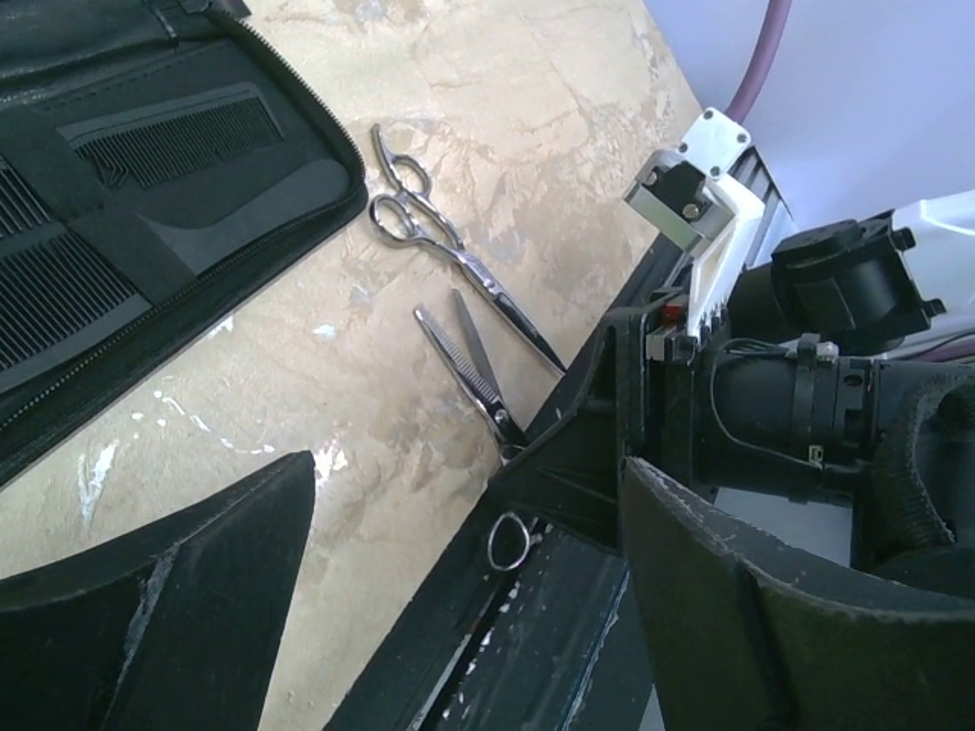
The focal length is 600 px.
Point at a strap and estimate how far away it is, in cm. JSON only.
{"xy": [35, 151], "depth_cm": 18.9}
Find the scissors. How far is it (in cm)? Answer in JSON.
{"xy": [407, 197], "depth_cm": 30.3}
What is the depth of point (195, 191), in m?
0.222
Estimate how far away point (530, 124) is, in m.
0.396
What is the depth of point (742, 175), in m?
0.632
